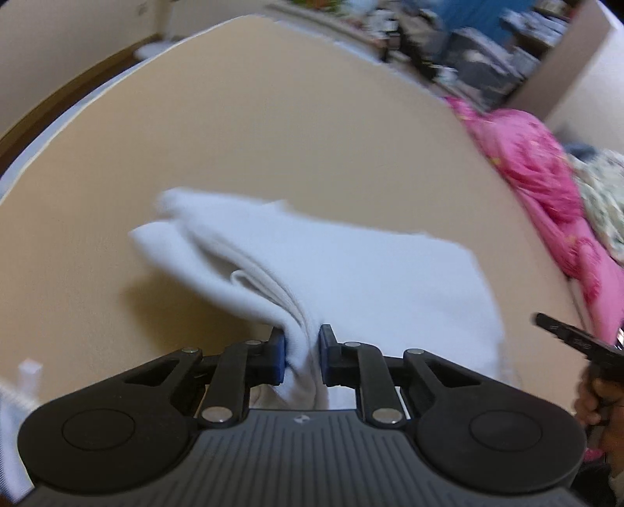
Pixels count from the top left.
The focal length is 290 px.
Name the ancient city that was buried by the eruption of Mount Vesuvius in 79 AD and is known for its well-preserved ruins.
Pompeii
What's the as-the-crow-flies distance from the surface at column 380, row 214 to the spot located at column 312, row 136?
About 18.7 cm
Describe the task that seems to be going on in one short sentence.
A gripper is pinching a white cloth on a tan surface, perhaps to fold or move it.
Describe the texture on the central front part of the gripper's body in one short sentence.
It has a row of narrow parallel ridges.
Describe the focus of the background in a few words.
Soft and blurry.
Is the surface at column 120, row 249 or the surface at column 126, row 93 the nearer one?
The surface at column 120, row 249
